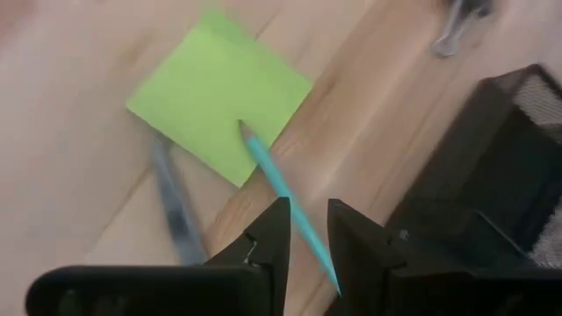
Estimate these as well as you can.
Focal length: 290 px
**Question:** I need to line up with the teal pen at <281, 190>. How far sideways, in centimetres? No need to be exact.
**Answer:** Left 1 centimetre.

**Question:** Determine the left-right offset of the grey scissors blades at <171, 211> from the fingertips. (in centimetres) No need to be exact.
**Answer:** Left 7 centimetres.

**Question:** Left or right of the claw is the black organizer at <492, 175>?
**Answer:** Right.

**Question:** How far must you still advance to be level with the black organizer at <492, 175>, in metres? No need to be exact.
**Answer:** 0.09 metres.

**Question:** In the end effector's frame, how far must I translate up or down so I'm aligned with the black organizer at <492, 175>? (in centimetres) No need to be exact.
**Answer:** It's 3 centimetres down in the gripper's frame.

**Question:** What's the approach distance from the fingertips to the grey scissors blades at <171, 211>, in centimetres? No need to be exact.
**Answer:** 4 centimetres.

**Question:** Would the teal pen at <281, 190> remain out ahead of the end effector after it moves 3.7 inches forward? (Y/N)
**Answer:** N.

